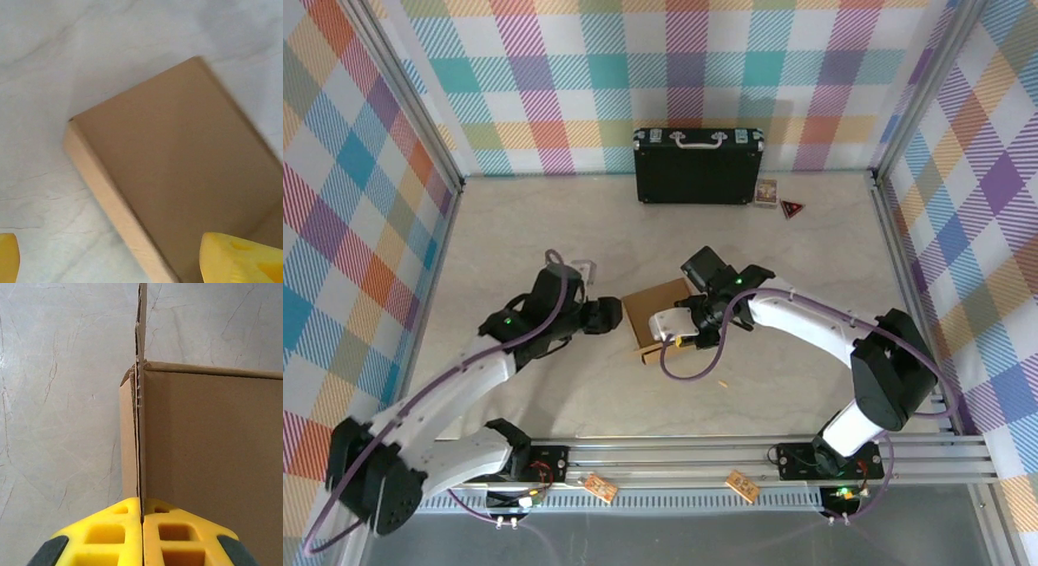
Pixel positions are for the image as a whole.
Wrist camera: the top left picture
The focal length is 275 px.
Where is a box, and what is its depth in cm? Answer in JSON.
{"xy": [181, 178], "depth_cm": 20.9}
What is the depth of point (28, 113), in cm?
24.6
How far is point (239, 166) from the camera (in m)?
0.227
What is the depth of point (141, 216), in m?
0.193
